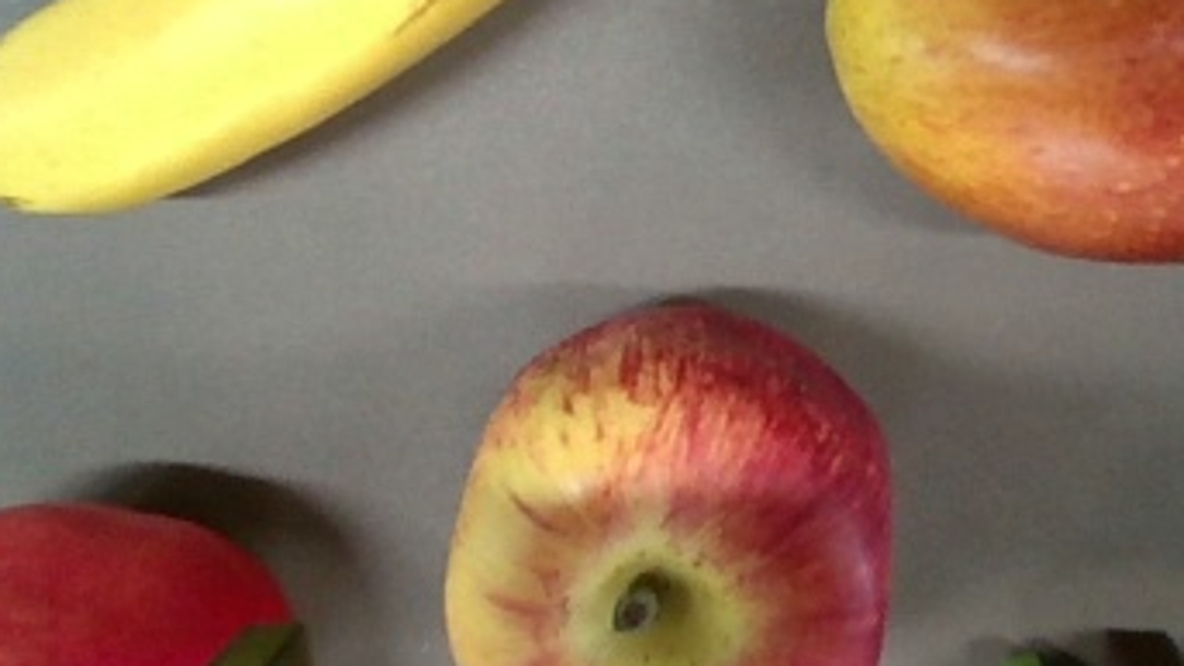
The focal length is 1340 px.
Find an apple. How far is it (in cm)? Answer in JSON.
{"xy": [667, 546], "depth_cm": 18.9}
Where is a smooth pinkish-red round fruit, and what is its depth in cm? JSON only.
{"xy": [8, 657], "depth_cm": 20.0}
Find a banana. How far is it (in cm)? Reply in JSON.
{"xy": [291, 1], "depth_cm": 20.2}
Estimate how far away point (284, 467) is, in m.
0.255
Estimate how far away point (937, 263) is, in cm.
24.1
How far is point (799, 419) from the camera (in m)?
0.195
